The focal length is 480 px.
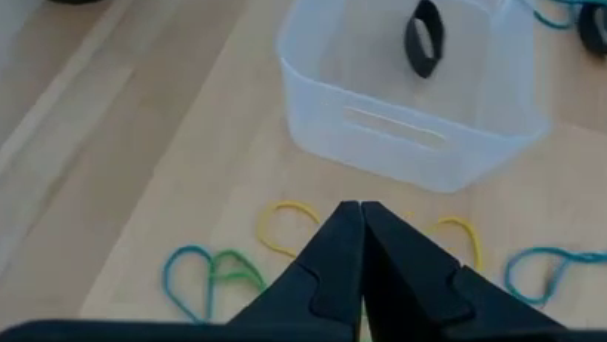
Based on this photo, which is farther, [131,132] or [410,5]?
[410,5]

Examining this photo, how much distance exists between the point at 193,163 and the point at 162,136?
1.13 inches

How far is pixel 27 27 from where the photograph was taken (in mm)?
336

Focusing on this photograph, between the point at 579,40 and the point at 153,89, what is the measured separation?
326 millimetres

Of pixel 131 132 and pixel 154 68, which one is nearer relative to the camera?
pixel 131 132

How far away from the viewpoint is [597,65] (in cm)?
35.9

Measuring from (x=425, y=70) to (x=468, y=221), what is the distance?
108mm

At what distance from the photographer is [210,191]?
0.291 metres

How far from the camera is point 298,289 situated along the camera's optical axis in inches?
2.63

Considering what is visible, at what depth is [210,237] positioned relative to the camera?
10.94 inches

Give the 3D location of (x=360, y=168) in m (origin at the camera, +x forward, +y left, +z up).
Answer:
(0.304, -0.036, 0.002)

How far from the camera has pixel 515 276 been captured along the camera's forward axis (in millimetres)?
281

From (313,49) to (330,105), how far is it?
4.14 inches

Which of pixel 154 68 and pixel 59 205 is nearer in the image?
pixel 59 205

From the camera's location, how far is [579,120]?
335 mm

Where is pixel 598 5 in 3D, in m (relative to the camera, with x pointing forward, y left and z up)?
(0.363, -0.229, 0.129)

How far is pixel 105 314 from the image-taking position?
25.5 cm

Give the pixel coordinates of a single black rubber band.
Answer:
[422, 37]
